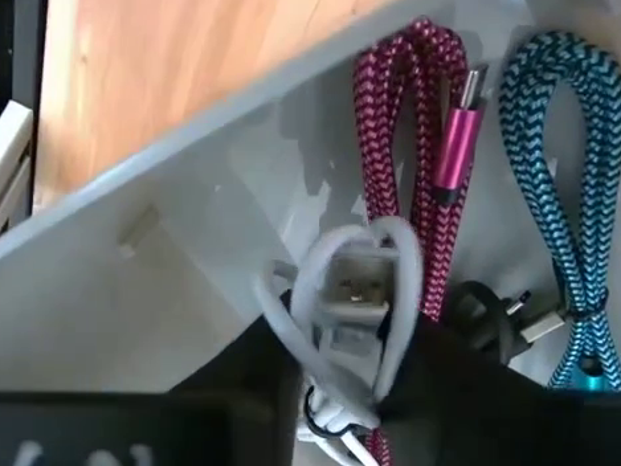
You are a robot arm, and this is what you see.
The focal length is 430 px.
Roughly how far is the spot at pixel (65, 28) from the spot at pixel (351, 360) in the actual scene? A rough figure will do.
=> 109 mm
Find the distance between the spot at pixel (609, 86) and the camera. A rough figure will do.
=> 97 mm
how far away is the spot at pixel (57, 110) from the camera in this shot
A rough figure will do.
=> 119 mm
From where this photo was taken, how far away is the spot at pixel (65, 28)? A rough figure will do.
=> 107 mm
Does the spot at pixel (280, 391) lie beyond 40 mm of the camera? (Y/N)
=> Y
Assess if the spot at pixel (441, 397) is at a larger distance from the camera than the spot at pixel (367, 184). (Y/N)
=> N
